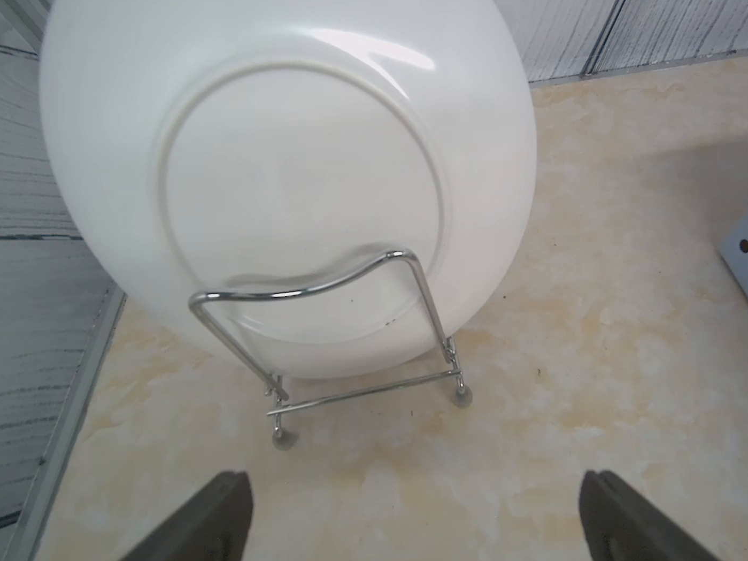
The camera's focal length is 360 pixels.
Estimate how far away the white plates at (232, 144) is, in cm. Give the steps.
Real size ≈ 18.2 cm
Opposite edges: (47, 144), (534, 144)
Size in the image = 534 - 47 = 487 px
Distance = focal length × real size / size in the image = 360 × 18.2 / 487 = 13.5 cm
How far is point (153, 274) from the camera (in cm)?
14.9
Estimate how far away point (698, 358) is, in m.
0.228
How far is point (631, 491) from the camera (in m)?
0.179
